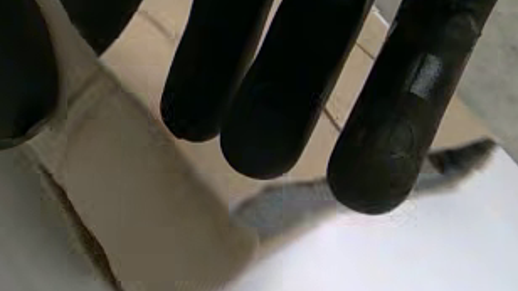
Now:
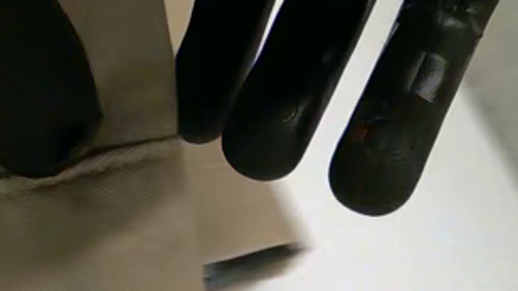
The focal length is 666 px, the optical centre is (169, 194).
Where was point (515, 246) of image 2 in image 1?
out of view
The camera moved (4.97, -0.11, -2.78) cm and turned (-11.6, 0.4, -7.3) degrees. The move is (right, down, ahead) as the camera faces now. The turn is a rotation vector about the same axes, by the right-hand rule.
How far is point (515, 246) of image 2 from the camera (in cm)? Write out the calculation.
In image 1: out of view, so can't triangulate
Estimated depth ≈ 52.3 cm
